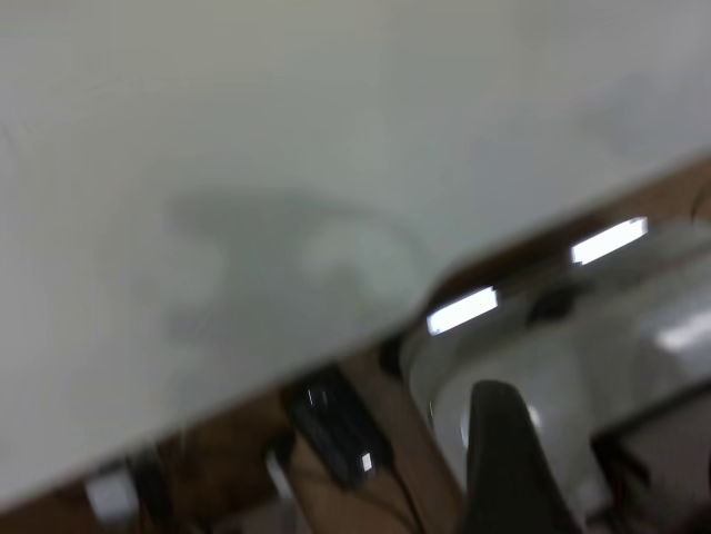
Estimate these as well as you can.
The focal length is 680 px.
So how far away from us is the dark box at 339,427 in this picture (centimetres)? Depth: 130.7 cm.
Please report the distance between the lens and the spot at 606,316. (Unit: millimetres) Approximately 815 mm.
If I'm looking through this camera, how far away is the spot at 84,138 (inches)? 17.6 in, roughly.
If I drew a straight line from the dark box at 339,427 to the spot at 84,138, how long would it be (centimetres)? Somewhere around 95.0 cm.
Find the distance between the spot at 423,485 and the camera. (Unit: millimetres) Roughly 1450 mm.
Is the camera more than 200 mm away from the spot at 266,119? Yes
